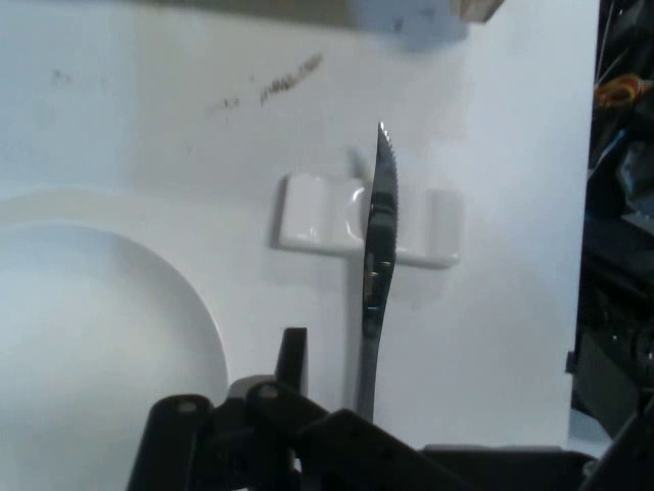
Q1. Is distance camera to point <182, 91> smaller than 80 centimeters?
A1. yes

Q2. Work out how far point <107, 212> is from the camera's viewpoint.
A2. ~35 centimeters

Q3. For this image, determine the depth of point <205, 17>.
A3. ~37 centimeters

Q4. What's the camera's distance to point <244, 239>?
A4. ~35 centimeters

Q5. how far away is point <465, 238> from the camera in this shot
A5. ~36 centimeters

